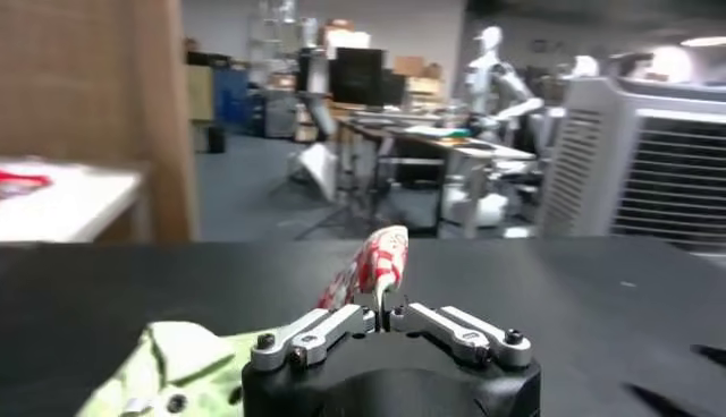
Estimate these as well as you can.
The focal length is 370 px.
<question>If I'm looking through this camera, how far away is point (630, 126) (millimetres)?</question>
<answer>1169</answer>
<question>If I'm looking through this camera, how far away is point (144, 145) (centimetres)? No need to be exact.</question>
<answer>129</answer>
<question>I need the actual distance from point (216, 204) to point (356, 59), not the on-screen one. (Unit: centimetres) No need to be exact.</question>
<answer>171</answer>
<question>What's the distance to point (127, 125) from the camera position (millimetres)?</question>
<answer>1254</answer>
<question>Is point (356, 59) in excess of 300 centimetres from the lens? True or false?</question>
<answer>False</answer>
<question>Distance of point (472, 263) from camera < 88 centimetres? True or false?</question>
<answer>True</answer>
